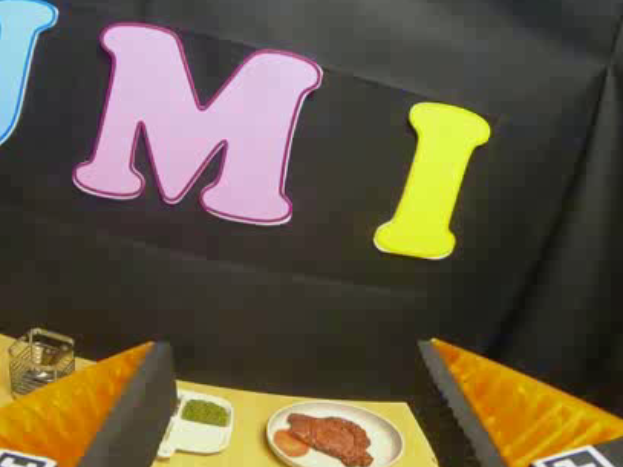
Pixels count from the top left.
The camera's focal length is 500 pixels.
[INFO] measured distance the small white dish at [198, 421] to the round plate at [335, 440]: 19 centimetres
[INFO] camera depth of the round plate at [335, 440]: 64 centimetres
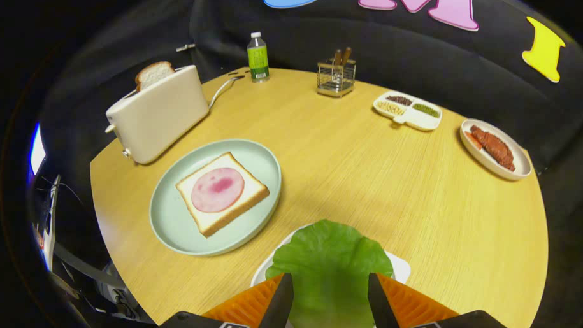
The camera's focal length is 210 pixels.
[INFO] measured distance the green lettuce leaf at [331, 274] to the small white tray at [399, 269]: 8 centimetres
[INFO] camera depth of the pale green plate at [178, 230]: 23 centimetres
